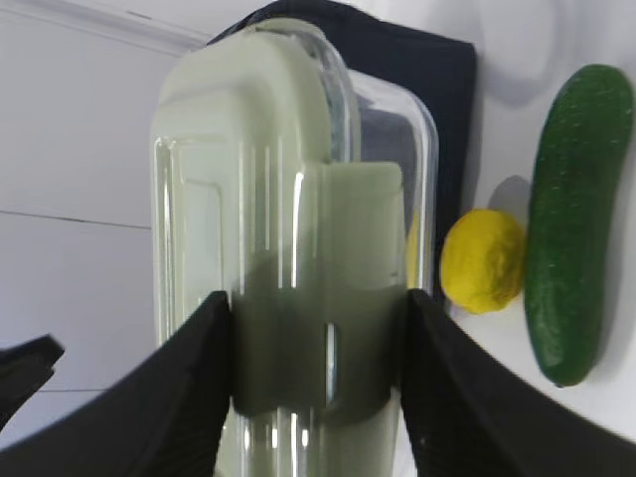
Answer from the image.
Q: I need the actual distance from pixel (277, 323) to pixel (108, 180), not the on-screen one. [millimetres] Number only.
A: 908
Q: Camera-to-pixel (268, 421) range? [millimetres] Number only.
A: 100
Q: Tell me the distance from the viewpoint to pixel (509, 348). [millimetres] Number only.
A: 320
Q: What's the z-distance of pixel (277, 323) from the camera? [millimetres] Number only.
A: 95
